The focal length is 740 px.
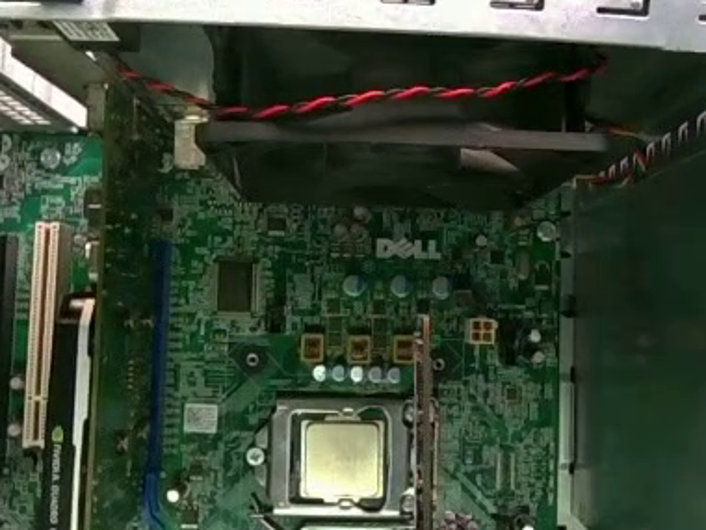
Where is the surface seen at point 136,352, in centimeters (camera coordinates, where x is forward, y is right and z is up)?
(26.2, -7.6, -3.1)

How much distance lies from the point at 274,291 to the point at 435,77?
15.7cm

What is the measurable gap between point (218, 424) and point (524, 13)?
0.207m

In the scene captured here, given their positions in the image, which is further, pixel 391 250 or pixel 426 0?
pixel 391 250

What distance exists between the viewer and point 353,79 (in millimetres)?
161

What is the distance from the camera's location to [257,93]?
163 mm

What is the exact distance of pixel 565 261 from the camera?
0.310 meters

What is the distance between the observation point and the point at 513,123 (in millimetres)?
161

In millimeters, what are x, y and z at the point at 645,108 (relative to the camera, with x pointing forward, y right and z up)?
(210, 85, 45)

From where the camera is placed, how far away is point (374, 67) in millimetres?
159

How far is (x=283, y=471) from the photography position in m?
0.290

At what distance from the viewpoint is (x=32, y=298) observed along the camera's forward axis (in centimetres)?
28.7

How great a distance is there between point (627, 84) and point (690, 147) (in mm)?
33

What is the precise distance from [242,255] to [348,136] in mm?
148

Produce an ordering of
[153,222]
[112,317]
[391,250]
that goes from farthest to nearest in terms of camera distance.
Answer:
[391,250]
[153,222]
[112,317]

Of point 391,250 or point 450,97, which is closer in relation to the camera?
point 450,97

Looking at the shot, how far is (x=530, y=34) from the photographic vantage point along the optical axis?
14.7 cm

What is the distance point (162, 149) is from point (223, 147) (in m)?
0.133

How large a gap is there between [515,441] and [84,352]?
0.169 metres

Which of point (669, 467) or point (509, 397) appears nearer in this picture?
point (669, 467)

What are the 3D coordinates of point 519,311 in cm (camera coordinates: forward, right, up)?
(30.0, 6.8, -1.9)

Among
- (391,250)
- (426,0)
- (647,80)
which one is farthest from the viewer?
(391,250)

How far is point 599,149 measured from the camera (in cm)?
15.9
